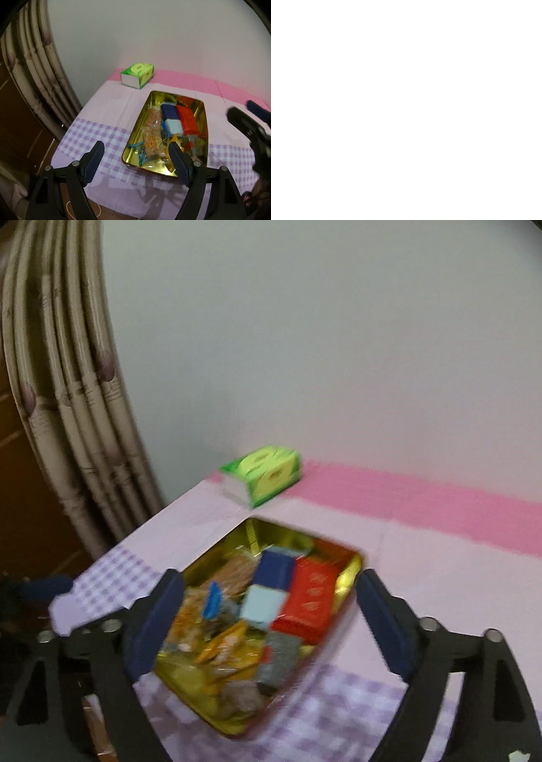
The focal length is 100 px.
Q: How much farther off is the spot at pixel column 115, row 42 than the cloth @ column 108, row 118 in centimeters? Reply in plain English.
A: The spot at pixel column 115, row 42 sits deeper in the scene than the cloth @ column 108, row 118, by 13.1 centimeters.
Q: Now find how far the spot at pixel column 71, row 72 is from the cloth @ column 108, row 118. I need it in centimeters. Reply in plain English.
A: The Euclidean distance from the cloth @ column 108, row 118 to the spot at pixel column 71, row 72 measures 67.6 centimeters.
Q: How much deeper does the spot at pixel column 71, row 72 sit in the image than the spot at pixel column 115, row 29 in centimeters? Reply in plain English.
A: The front-to-back separation from the spot at pixel column 115, row 29 back to the spot at pixel column 71, row 72 is 29.2 centimeters.
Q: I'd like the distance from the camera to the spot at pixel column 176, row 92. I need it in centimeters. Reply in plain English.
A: From the viewpoint of this photo, the spot at pixel column 176, row 92 is 38.6 centimeters away.
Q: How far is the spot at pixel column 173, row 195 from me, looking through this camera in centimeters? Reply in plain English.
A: The spot at pixel column 173, row 195 has a depth from the camera of 16.2 centimeters.
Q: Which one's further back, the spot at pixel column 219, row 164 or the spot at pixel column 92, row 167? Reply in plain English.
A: Of the spot at pixel column 219, row 164 and the spot at pixel column 92, row 167, the one farther from the camera is the spot at pixel column 219, row 164.
